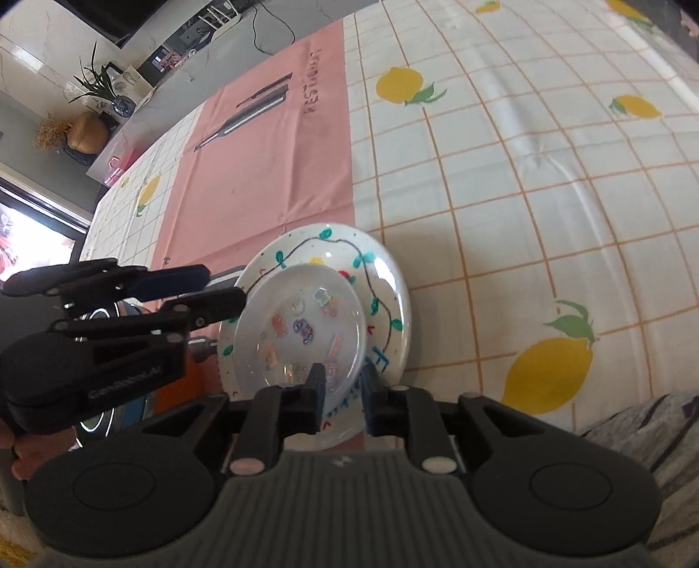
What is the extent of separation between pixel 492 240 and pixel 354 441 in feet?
0.464

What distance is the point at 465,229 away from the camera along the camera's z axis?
0.191 m

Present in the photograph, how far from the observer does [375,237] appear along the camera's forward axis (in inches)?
8.70

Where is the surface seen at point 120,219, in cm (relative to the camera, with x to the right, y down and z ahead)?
(-43.8, -14.7, 52.1)

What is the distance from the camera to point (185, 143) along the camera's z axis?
466 mm

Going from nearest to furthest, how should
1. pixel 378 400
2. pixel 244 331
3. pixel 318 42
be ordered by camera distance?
1. pixel 378 400
2. pixel 244 331
3. pixel 318 42

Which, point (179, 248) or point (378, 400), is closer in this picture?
point (378, 400)

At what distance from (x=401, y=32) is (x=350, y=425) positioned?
1.358 feet

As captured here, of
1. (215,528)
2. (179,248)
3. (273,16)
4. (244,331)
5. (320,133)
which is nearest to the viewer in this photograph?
(215,528)

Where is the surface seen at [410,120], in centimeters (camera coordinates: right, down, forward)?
(5.5, -14.5, 24.2)

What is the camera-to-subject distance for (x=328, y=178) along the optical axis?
26.2 cm

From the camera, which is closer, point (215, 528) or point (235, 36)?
point (215, 528)

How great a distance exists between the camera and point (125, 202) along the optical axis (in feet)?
1.771

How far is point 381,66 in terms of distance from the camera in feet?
0.943

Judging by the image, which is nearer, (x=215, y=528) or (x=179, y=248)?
(x=215, y=528)

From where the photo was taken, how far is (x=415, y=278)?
7.77 inches

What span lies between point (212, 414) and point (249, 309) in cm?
14.9

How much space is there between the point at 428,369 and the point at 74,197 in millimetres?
2978

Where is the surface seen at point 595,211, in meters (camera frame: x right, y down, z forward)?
(0.152, -0.050, 0.151)

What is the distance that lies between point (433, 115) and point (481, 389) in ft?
0.689

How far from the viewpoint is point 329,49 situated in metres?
0.355

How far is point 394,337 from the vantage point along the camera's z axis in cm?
16.8

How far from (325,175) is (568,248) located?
7.75 inches
